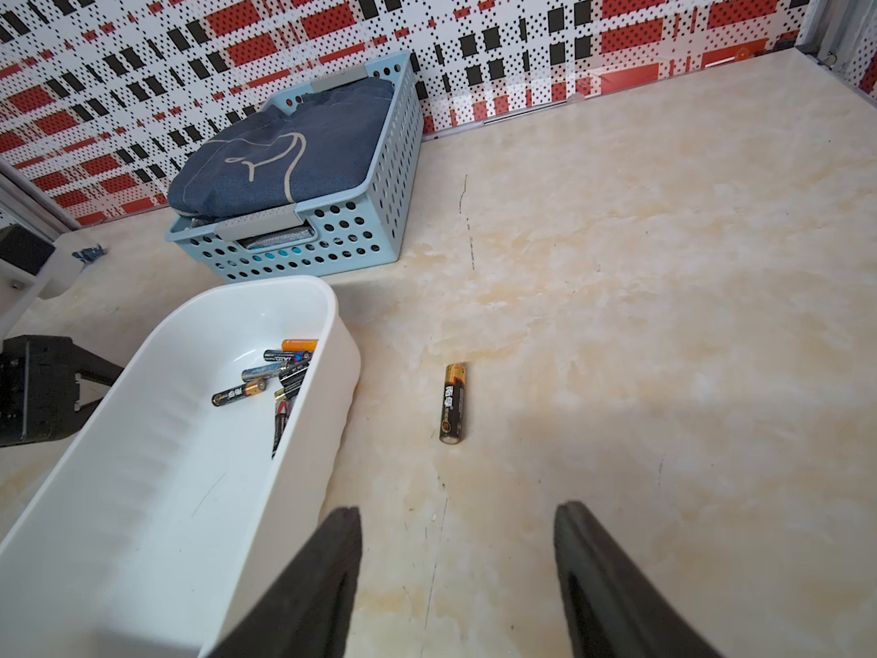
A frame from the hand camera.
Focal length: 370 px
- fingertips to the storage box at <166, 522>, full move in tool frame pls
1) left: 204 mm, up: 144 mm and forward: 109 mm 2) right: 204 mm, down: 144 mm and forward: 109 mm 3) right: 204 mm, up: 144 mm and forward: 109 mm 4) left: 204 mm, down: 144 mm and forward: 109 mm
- 4
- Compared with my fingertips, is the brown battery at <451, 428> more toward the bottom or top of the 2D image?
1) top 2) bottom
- 1
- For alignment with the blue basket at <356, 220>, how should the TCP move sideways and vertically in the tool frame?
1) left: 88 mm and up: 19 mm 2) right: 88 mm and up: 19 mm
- 1
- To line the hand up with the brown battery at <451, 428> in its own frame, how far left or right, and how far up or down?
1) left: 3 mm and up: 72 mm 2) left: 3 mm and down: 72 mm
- 2
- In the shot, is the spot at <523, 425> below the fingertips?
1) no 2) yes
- 1
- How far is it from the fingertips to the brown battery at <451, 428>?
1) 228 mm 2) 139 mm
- 2
